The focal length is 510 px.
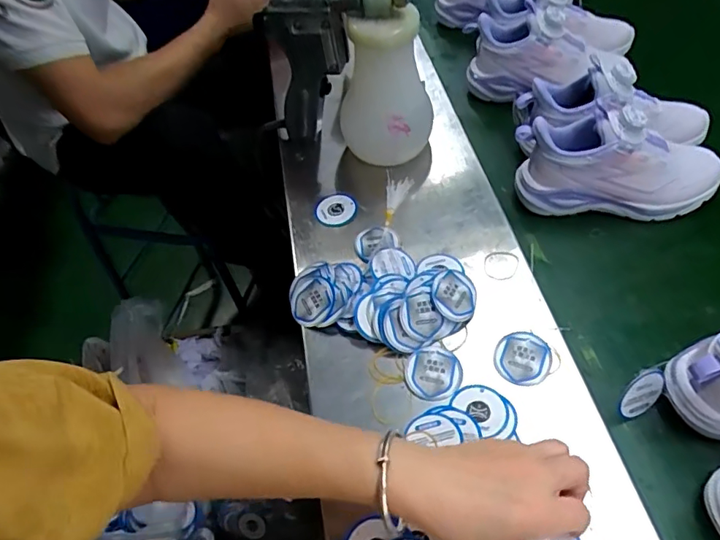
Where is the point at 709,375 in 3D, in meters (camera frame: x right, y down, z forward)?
(0.251, 0.076, 0.363)

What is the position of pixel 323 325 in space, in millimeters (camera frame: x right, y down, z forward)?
(-35, 53, 486)

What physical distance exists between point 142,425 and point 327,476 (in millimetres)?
124

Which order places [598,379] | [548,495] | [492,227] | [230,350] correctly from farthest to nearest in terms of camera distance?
[230,350] → [492,227] → [598,379] → [548,495]

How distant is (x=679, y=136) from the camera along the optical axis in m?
0.555

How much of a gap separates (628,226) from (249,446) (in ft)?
1.508

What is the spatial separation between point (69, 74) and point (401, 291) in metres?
0.448

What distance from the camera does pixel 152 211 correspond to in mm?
1164

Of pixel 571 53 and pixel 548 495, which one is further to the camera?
pixel 571 53

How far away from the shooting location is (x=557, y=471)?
0.338 meters

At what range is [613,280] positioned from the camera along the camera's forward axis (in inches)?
20.17

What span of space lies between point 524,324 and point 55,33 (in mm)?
617

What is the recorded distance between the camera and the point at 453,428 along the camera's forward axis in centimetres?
41.6

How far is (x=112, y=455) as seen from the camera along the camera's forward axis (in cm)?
30.3

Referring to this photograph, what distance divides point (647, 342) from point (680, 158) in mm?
203

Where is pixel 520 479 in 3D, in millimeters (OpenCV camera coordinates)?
(101, 131, 318)

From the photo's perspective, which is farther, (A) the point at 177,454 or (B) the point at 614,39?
(B) the point at 614,39

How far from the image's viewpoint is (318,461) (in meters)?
0.334

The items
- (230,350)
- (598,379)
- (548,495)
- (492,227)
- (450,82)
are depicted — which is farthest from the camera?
(230,350)

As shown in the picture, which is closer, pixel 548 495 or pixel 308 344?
pixel 548 495

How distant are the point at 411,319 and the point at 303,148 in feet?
0.938

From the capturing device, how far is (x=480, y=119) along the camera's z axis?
685 millimetres

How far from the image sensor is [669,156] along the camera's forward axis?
20.56 inches
